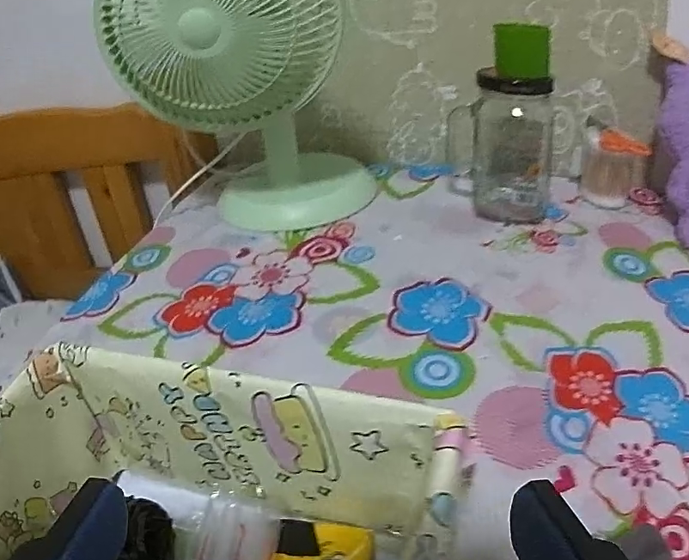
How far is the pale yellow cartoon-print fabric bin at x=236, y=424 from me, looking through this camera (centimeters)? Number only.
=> 21.1
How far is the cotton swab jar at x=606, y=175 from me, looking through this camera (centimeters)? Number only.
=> 50.1
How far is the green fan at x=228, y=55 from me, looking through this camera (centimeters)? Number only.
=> 39.2
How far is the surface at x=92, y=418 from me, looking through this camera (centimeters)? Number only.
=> 24.5
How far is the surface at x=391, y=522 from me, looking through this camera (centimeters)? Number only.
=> 21.0
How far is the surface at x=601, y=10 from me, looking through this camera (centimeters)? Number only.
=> 47.9
